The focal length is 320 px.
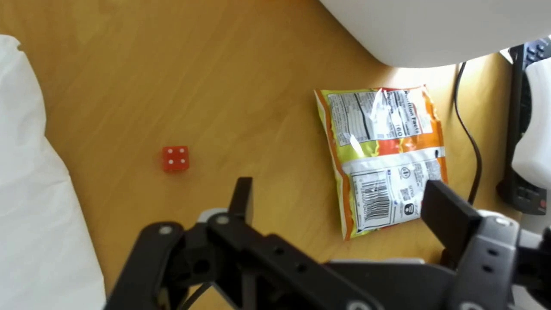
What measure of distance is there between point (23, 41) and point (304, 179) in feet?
0.676

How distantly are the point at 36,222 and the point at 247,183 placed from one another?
0.124 meters

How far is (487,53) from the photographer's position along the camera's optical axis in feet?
0.696

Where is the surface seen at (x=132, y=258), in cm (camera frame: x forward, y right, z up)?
(9.3, -4.3, -3.0)

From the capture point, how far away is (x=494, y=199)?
330 millimetres

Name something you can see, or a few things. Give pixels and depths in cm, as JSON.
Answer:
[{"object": "red die", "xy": [175, 158], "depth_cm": 20.4}, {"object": "empty packet", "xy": [374, 159], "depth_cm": 25.5}]

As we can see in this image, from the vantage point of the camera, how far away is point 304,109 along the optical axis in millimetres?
261

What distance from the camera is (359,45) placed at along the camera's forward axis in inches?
11.45

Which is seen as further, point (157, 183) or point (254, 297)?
point (157, 183)

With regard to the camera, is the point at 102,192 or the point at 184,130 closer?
the point at 102,192

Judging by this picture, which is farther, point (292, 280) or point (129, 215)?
point (129, 215)

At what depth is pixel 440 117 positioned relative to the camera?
1.040 feet

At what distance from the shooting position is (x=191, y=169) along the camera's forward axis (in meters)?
0.220

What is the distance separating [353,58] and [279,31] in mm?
73

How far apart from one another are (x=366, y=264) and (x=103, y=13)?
0.745 feet

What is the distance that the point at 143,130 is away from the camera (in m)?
0.212

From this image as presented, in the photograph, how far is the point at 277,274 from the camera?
8.2cm

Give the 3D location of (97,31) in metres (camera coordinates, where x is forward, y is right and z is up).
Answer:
(0.210, -0.120, 0.083)
